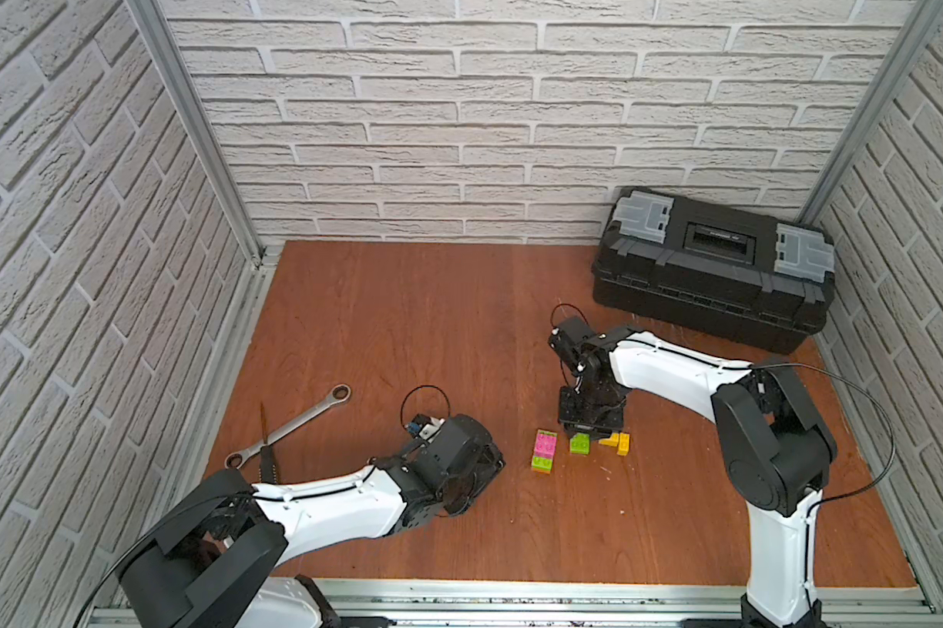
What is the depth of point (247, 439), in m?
0.951
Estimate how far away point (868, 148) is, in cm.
100.9
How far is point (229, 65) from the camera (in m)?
0.941
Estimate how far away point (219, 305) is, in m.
1.132
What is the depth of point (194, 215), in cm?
102.9
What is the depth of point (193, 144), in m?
1.017
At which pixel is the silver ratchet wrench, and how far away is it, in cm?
(340, 395), 99.2 cm
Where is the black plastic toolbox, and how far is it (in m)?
(740, 276), 0.966 m
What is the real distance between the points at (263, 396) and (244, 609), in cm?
59.3
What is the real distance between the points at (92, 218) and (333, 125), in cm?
43.0
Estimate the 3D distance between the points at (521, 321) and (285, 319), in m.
0.471
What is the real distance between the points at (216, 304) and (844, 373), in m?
1.240
